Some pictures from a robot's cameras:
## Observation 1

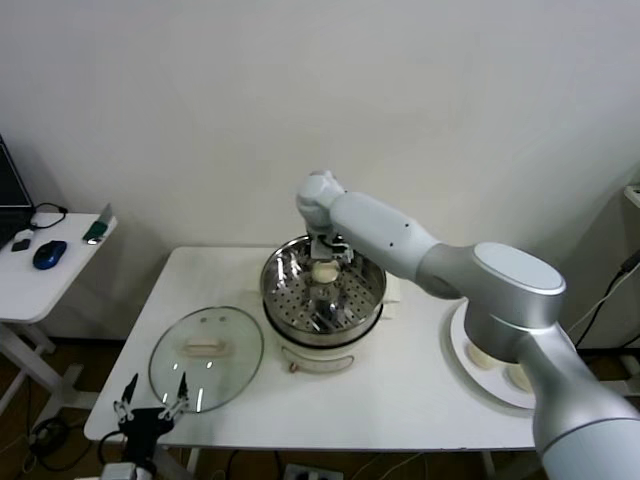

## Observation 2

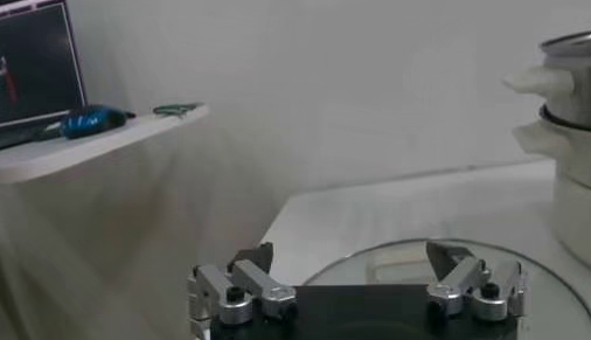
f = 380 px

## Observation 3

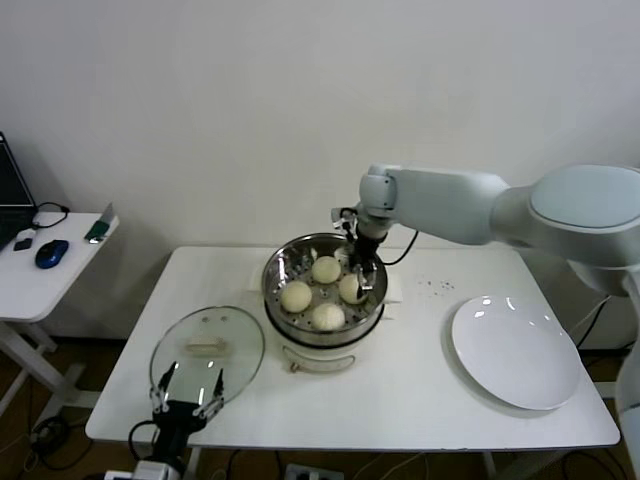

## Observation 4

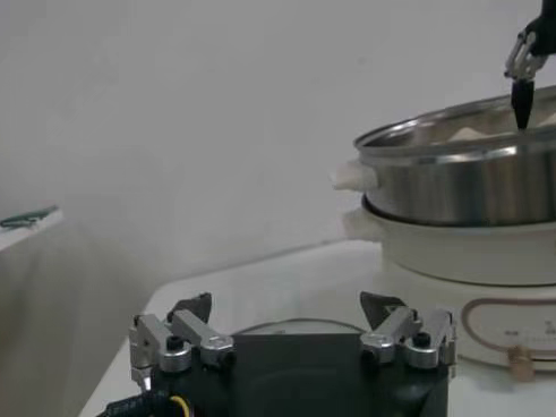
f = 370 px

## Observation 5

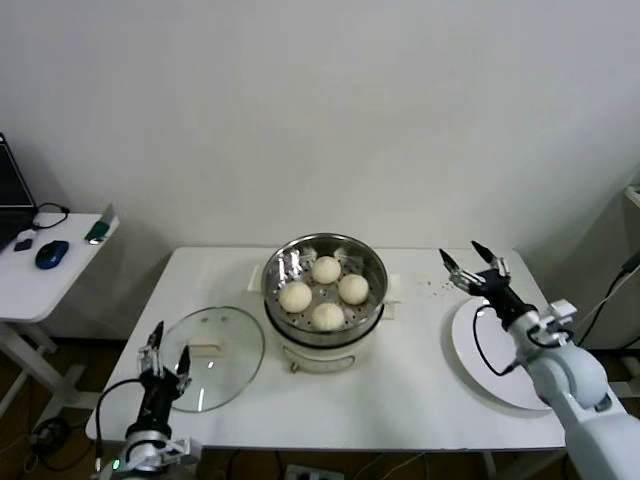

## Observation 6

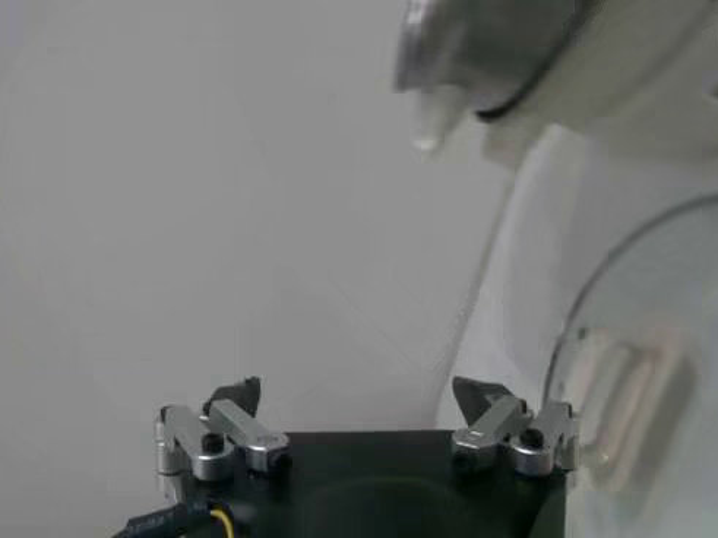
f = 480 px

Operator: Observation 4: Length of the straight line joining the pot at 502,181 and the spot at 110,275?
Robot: 0.728 metres
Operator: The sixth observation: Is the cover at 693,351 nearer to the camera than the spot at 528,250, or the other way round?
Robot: the cover at 693,351
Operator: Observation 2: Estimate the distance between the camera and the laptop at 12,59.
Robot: 0.761 metres
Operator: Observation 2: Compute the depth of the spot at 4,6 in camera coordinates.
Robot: 0.744 metres
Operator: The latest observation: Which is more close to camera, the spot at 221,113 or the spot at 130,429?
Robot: the spot at 221,113
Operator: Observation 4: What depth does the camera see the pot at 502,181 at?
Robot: 0.290 metres
